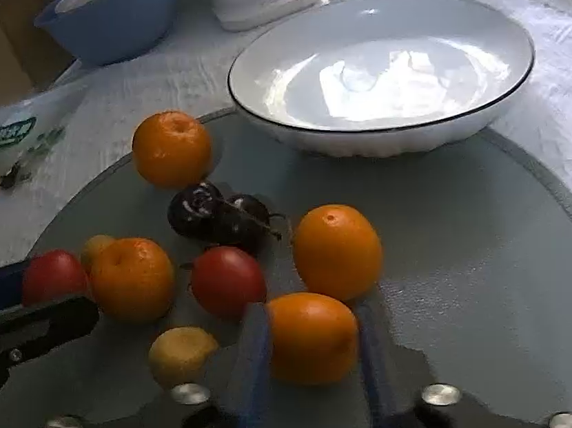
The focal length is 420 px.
Question: Measuring how far the red tomato @ (x=225, y=279) is from the orange @ (x=336, y=245), with the tape's end hooked on the orange @ (x=336, y=245), which way does the tape run across the photo: right or left?
Options: left | right
Answer: left

Question: Going straight to the red tomato @ (x=225, y=279) from the orange @ (x=336, y=245), does the wrist move toward the image's right or left side?
Options: right | left
Answer: left

